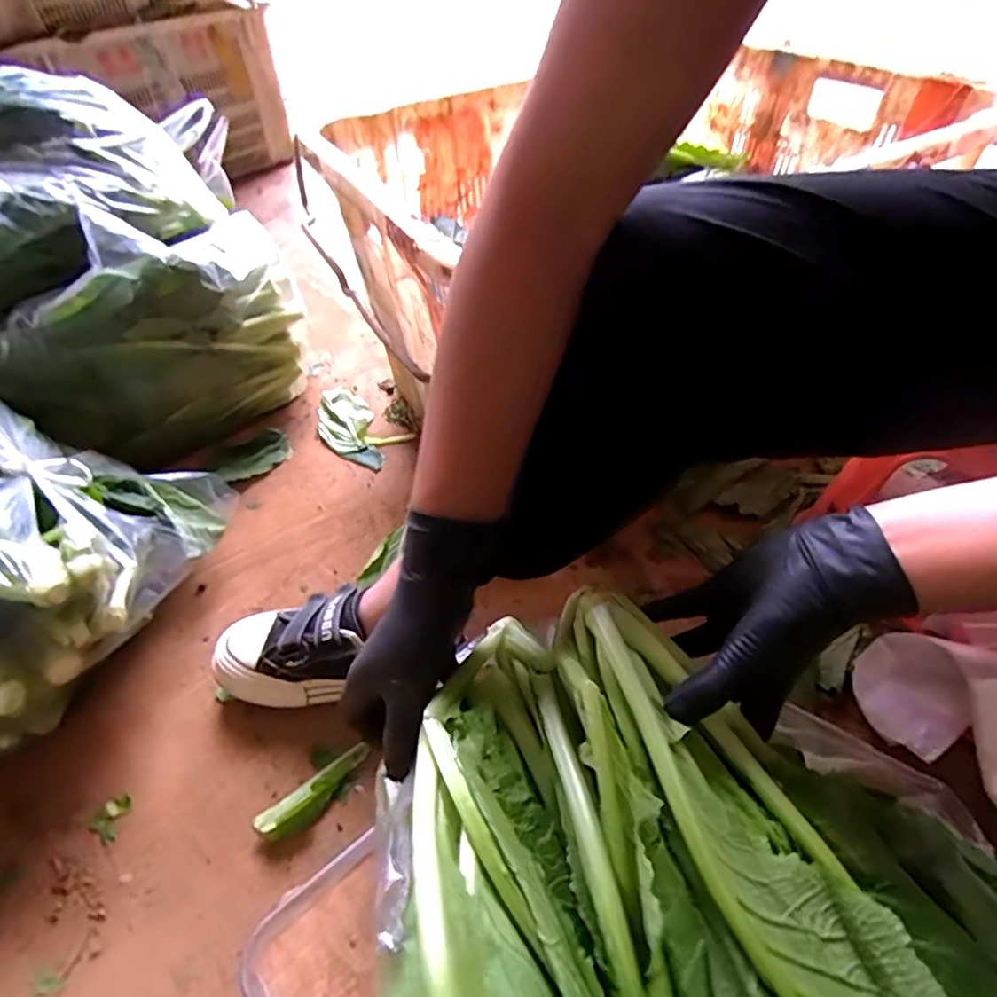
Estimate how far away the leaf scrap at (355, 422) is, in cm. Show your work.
Endpoints: (324, 391), (400, 443)
Physical size ≈ 13.7 cm
Apparent size = √((400 - 324)² + (443 - 391)²) = 92 px
Focal length ≈ 570 px
Depth = focal length · physical size / apparent size = 570 · 13.7 / 92 = 84.9 cm
